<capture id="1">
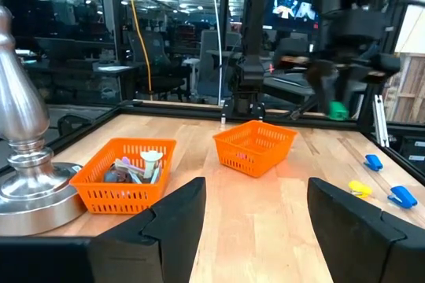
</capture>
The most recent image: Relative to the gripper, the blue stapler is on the right.
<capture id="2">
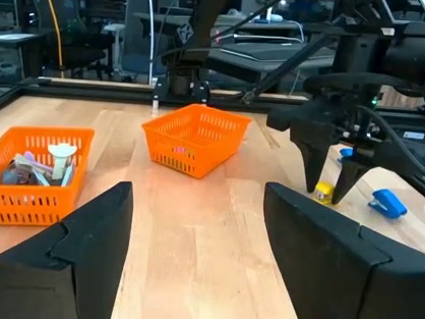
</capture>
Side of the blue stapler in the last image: right.
